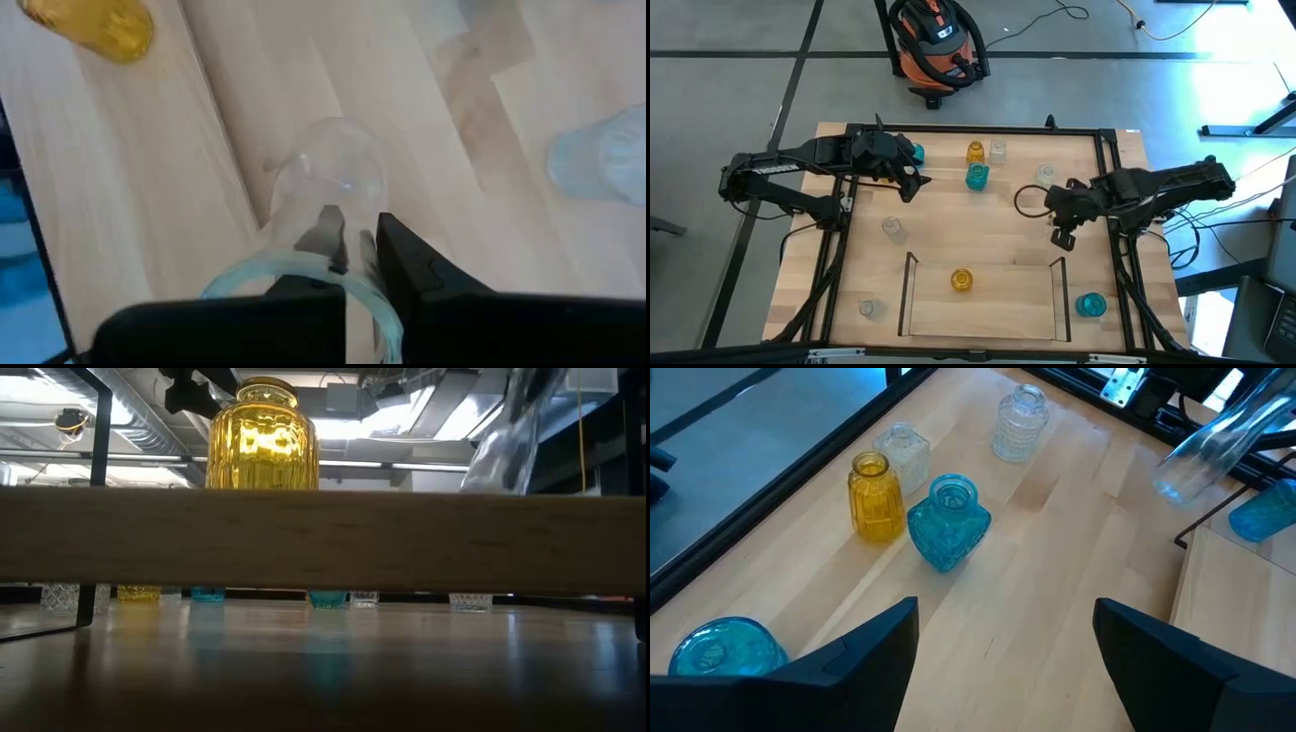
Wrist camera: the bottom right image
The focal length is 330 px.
(1) Find the depth of the teal vase at 948,520. Round it.
Solution: 33cm
(2) The gripper needs to line up with the teal vase at 948,520; what side-to-side move does that take? Round it.
Solution: left 4cm
